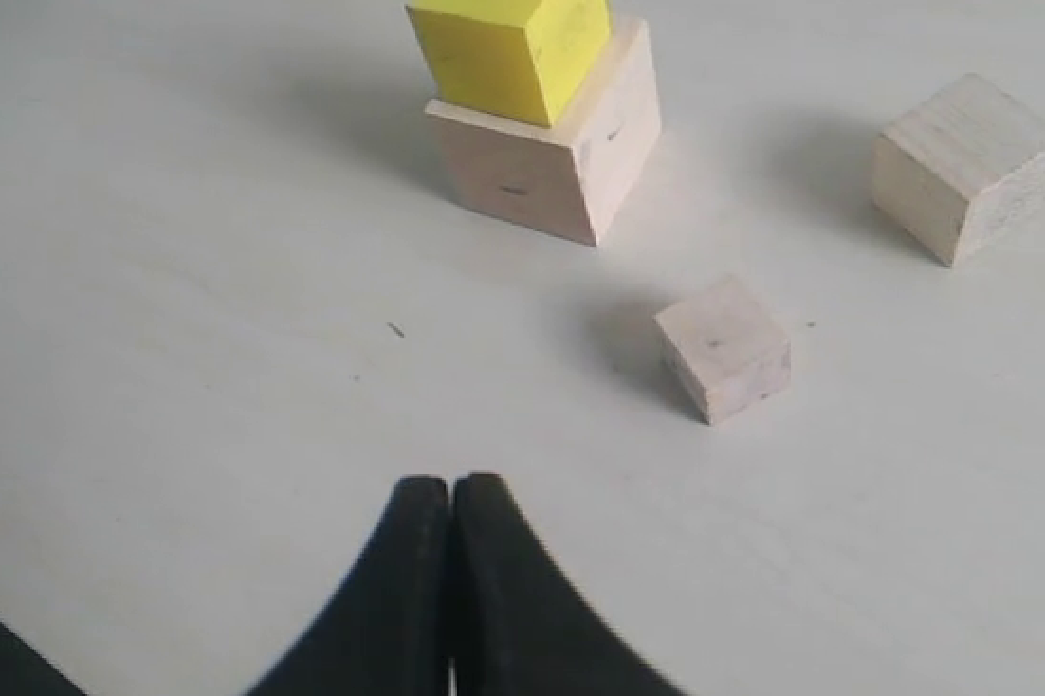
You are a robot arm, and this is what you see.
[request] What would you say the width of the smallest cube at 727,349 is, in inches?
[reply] 1.8
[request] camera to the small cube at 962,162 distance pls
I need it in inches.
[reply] 15.0
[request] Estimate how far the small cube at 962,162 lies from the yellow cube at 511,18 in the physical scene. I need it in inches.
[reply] 7.5
